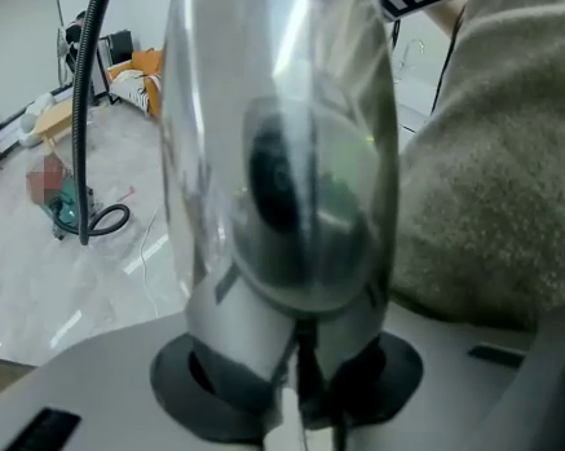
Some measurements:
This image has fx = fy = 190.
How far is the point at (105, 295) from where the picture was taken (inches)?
31.2 inches
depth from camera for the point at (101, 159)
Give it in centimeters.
135.1 centimeters
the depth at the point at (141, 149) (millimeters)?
1466 millimeters
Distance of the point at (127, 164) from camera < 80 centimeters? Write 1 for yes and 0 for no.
0
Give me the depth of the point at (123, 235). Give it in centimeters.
98.6 centimeters
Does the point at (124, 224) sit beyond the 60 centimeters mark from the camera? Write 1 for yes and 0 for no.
1
